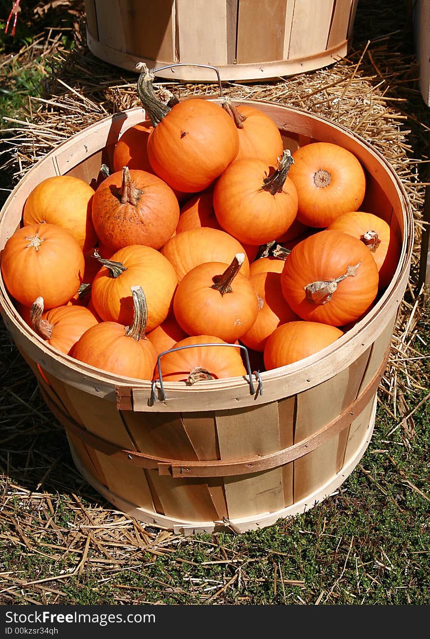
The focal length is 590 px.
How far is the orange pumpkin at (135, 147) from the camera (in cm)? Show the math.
Endpoints: (146, 120), (146, 171)
Real span ≈ 25.5 cm
Apparent span = 171 − 120 = 51 px
Depth = focal length × real span / apparent span = 590 × 25.5 / 51 = 295.0 cm
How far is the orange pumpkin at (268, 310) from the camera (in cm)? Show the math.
Endpoints: (274, 259), (262, 351)
Real span ≈ 40.7 cm
Apparent span = √((274 − 262)² + (351 − 259)²) = 93 px
Depth = focal length × real span / apparent span = 590 × 40.7 / 93 = 258.2 cm
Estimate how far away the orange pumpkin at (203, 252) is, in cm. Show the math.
Endpoints: (162, 254), (245, 250)
Real span ≈ 36.1 cm
Apparent span = √((245 − 162)² + (254 − 250)²) = 83 px
Depth = focal length × real span / apparent span = 590 × 36.1 / 83 = 256.6 cm
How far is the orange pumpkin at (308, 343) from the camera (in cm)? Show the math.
Endpoints: (263, 361), (342, 331)
Real span ≈ 32.9 cm
Apparent span = √((342 − 263)² + (361 − 331)²) = 85 px
Depth = focal length × real span / apparent span = 590 × 32.9 / 85 = 228.4 cm
